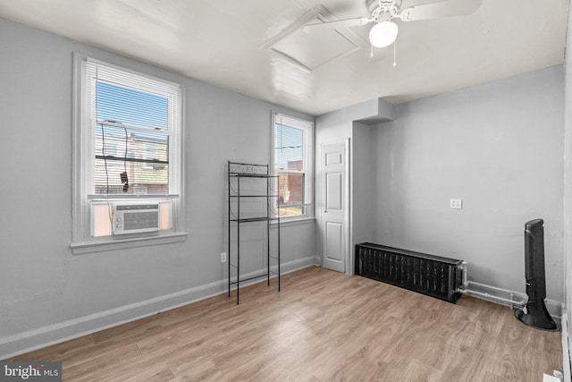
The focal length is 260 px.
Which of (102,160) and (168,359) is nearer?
(168,359)

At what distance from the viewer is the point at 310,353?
2039 mm

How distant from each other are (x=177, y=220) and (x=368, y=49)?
2.57m

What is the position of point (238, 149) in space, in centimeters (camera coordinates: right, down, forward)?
(-63, -54, 335)

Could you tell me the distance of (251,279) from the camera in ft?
11.4

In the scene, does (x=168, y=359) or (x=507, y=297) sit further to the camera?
(x=507, y=297)

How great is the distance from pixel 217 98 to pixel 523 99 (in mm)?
3443

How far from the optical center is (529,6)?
1.76 meters

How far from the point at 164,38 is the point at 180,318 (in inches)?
103

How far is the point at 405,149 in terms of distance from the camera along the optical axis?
12.3 ft

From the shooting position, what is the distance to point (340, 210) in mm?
4000

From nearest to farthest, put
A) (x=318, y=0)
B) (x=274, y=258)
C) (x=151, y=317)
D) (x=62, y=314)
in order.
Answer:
(x=318, y=0) → (x=62, y=314) → (x=151, y=317) → (x=274, y=258)

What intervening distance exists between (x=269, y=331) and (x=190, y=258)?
1212 mm

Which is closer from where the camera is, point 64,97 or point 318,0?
point 318,0

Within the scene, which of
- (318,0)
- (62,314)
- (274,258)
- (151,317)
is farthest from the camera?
(274,258)

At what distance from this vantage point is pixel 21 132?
200cm

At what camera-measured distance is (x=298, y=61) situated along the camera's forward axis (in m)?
2.52

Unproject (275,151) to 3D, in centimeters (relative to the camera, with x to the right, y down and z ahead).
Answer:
(-15, -59, 383)

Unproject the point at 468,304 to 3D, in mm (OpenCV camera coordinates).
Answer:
(2065, 1283, 2898)

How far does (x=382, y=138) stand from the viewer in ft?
13.2

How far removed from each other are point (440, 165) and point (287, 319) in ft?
9.01

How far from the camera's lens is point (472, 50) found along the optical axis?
2.32m

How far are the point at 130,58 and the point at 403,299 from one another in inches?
154
